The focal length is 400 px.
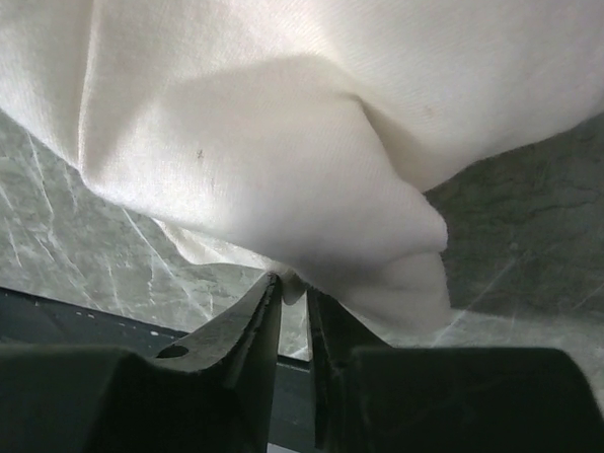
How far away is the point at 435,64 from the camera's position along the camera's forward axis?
2.39 inches

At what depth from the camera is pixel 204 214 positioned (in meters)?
0.076

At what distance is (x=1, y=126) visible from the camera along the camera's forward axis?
159 millimetres

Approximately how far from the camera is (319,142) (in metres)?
0.072

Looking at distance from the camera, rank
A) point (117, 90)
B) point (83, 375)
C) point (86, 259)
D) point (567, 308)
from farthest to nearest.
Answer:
point (86, 259), point (567, 308), point (117, 90), point (83, 375)

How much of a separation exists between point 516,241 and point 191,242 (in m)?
0.111

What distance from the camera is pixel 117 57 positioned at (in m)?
0.069

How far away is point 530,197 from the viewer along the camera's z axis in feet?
0.326

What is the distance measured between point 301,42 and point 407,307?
0.073 metres

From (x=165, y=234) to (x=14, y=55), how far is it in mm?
113

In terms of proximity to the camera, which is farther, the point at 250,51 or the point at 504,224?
the point at 504,224

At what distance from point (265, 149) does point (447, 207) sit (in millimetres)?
61

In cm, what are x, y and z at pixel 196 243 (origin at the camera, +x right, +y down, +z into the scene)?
(-4.0, 0.7, 15.3)

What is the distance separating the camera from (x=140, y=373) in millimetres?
37

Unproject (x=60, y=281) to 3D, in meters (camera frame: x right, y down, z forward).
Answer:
(-0.147, 0.033, 0.242)

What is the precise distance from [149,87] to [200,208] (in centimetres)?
2.4

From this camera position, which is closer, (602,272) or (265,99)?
(265,99)

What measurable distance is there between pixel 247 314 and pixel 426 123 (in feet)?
0.195

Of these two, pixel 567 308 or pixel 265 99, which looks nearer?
pixel 265 99

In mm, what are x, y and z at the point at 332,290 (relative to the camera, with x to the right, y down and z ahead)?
(8, 16, 102)

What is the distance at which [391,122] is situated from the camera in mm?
73

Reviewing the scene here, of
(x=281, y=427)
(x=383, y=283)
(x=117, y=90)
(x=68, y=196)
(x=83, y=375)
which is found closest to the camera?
(x=83, y=375)

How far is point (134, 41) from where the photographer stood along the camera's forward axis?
0.226 feet
